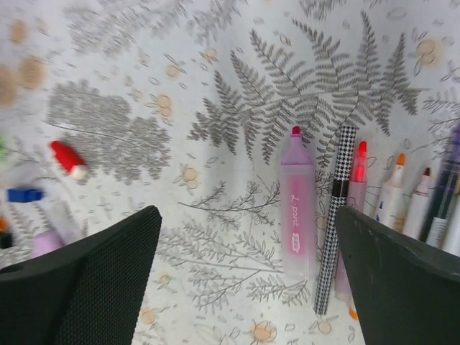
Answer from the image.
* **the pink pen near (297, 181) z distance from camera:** 202 mm
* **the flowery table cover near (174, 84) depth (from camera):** 236 mm
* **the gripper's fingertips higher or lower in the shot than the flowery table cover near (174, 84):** lower
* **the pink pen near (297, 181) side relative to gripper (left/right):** right
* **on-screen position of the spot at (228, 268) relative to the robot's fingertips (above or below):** below
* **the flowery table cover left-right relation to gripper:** left
